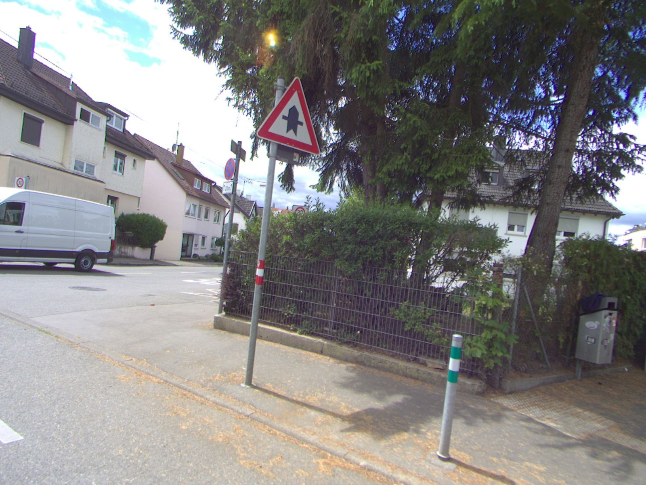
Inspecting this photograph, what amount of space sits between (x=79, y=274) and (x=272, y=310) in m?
10.8

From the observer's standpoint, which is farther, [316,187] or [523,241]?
[523,241]

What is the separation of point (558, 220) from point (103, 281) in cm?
1232

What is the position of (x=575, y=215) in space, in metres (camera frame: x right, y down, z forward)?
(16.02, -1.66, 25.50)

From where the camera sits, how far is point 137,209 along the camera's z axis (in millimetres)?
29193

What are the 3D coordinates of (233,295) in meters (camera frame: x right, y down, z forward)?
(-1.48, 0.84, 6.56)

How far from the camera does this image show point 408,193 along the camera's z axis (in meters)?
6.26

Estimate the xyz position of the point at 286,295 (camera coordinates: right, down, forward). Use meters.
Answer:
(-0.59, 0.81, 6.33)

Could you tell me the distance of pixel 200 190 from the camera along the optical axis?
39.4 meters

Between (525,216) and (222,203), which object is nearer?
(525,216)

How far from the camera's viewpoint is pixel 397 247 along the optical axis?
5118 millimetres

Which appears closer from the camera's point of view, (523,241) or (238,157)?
(238,157)

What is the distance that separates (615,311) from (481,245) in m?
2.00

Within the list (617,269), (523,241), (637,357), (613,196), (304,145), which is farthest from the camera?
(523,241)

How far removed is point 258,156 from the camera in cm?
870

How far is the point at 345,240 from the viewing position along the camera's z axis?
5.44 metres

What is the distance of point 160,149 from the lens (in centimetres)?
3958

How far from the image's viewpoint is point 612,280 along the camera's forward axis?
5917 millimetres

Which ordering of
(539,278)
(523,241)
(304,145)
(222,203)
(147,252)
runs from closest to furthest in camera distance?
(304,145), (539,278), (523,241), (147,252), (222,203)

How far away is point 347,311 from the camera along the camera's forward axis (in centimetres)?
558

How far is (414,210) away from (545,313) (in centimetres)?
215

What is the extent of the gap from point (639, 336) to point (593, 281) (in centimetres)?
209

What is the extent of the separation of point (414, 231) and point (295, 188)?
520 centimetres
